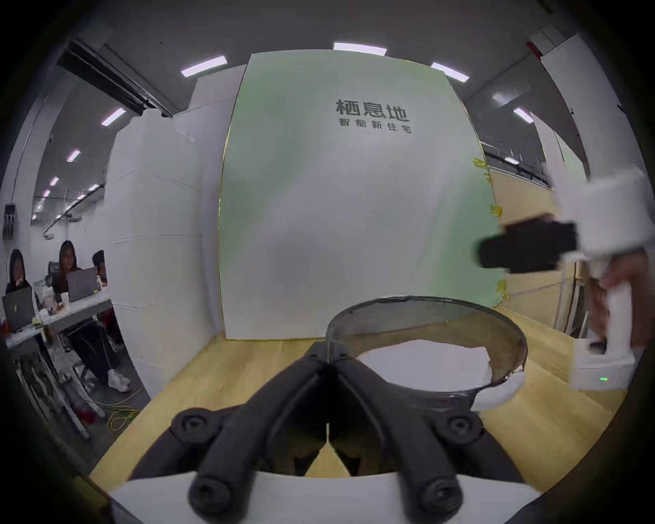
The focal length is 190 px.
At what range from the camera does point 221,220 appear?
20.48 inches

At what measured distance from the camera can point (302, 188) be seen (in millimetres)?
582

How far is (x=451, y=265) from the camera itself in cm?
62.5

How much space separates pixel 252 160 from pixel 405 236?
22.35 inches

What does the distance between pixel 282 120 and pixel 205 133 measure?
0.917 ft

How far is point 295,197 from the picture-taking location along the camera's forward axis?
22.90 inches

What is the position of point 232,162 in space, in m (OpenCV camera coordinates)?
(-0.312, -0.327, 0.531)

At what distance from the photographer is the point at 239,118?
53.6cm

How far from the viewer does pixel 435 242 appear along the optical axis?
61.7 centimetres

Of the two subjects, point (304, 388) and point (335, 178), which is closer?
point (304, 388)

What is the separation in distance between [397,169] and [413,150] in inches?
4.80

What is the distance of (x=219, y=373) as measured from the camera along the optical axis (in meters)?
0.37

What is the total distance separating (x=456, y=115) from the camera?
0.64 m

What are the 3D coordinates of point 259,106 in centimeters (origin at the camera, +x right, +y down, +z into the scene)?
(-26.2, -60.3, 55.9)

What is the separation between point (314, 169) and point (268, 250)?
297 millimetres

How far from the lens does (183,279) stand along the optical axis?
0.46 meters

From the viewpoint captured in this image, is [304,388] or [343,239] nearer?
[304,388]

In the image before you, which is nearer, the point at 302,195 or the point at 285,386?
the point at 285,386

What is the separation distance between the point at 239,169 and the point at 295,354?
59.2 centimetres

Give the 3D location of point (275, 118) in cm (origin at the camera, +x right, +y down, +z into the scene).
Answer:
(-19.2, -52.7, 56.8)

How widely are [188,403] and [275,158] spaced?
716 mm
